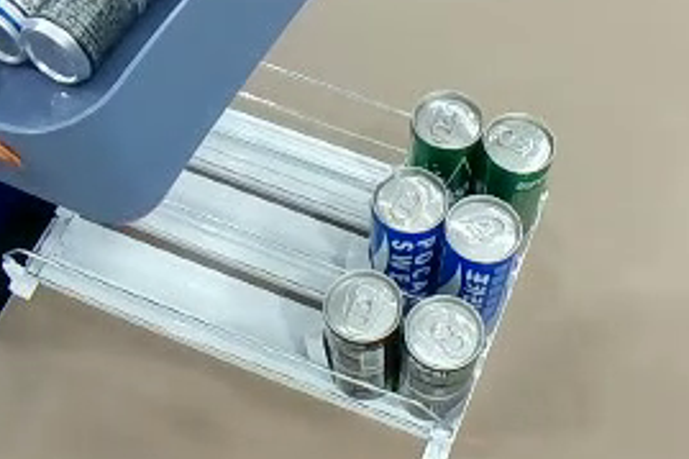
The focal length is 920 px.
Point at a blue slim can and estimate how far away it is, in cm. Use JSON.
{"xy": [482, 226], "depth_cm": 60.3}
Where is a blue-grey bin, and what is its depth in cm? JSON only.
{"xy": [101, 147], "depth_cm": 42.2}
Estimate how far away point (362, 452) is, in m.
0.68
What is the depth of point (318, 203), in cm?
75.8
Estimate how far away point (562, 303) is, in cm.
74.7
